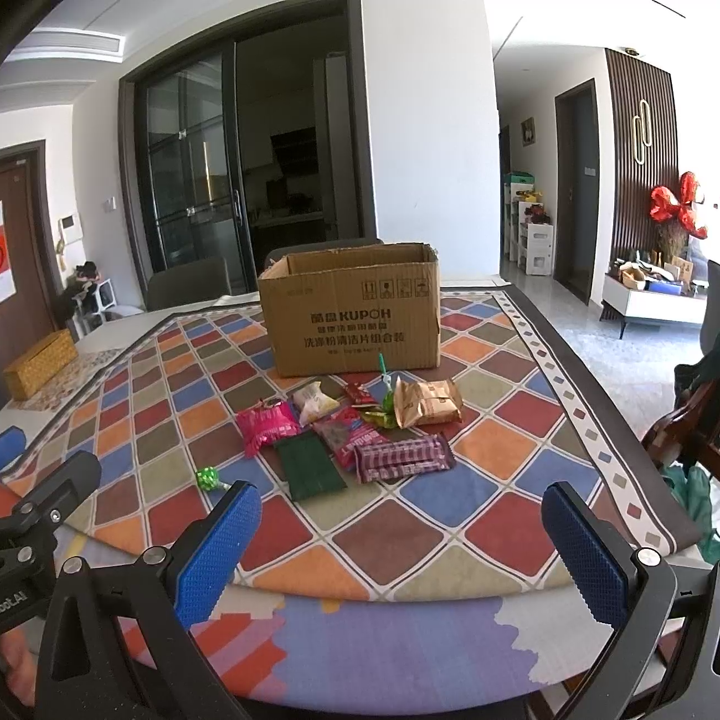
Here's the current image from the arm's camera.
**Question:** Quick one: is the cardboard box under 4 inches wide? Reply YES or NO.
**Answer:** NO

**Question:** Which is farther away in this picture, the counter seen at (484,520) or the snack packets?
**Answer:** The snack packets

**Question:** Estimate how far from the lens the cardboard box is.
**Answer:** 16.5 inches

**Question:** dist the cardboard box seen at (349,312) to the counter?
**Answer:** 11.4 inches

